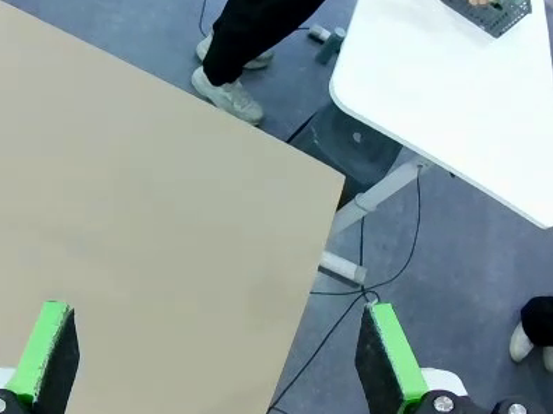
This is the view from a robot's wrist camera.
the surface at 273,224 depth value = 0.76 meters.
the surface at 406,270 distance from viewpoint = 1.89 meters.
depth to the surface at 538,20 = 1.33 meters.
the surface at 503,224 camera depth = 2.18 meters.
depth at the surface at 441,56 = 1.06 meters.
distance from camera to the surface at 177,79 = 1.83 meters.
